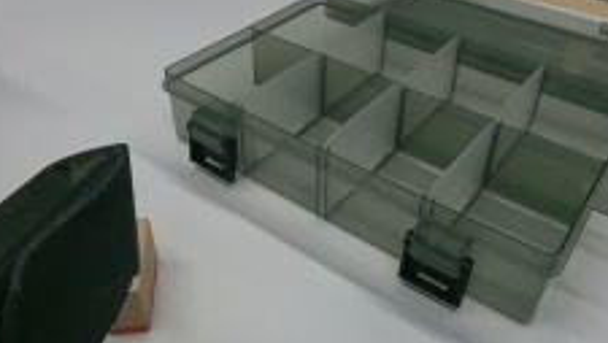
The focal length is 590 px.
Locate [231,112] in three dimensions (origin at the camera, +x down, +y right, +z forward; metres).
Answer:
(-0.027, -0.032, 0.263)

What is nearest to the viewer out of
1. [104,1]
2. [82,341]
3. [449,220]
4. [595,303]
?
[82,341]

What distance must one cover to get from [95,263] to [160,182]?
0.212 m

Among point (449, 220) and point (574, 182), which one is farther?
point (574, 182)

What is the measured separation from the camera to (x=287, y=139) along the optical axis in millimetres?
248

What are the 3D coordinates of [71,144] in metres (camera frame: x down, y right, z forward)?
(-0.014, -0.119, 0.308)

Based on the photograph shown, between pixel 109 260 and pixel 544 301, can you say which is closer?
pixel 109 260

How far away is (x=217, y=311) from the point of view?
0.755 ft

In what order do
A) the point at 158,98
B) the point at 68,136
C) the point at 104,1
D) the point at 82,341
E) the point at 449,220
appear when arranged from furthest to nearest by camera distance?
the point at 104,1
the point at 158,98
the point at 68,136
the point at 449,220
the point at 82,341

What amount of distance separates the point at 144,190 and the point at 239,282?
2.89 inches

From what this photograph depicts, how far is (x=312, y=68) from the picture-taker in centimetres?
29.9

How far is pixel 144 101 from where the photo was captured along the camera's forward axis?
339 mm

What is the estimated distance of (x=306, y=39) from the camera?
362mm

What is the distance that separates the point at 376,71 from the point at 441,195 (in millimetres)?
149

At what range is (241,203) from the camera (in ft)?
0.902

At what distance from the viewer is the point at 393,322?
22.7 cm

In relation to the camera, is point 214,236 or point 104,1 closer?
point 214,236

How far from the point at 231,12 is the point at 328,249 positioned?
24.3cm

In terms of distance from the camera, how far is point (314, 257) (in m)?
0.251

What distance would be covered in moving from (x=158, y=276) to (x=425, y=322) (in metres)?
0.107

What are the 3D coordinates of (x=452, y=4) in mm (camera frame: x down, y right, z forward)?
(-127, 113, 433)

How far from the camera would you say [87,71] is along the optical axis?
364 millimetres

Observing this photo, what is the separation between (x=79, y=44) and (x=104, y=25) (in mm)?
29
